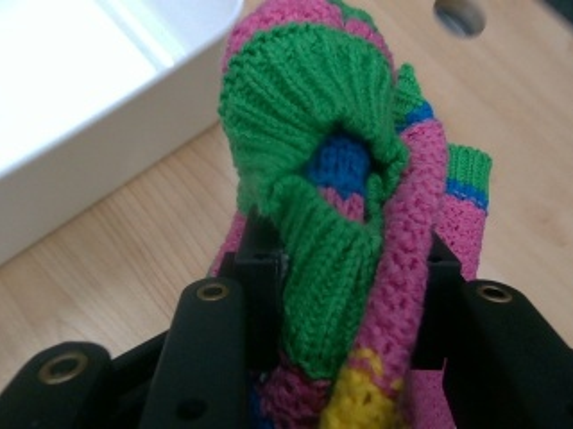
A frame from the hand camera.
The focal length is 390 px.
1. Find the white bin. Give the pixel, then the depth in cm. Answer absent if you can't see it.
column 47, row 179, 17.3 cm
